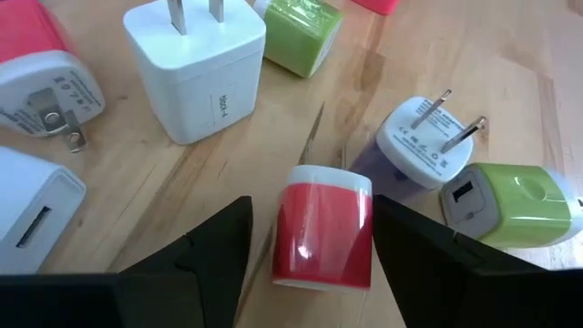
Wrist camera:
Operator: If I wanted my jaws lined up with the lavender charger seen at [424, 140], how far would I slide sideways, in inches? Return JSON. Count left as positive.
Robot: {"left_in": -1.4}
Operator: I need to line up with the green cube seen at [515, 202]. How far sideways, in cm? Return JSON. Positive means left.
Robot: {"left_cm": -6.7}
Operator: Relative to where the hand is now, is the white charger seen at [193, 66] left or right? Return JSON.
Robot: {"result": "left"}
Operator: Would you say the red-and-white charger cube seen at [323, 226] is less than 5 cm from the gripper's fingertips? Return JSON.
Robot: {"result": true}
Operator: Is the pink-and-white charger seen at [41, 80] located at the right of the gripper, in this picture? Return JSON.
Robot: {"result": false}
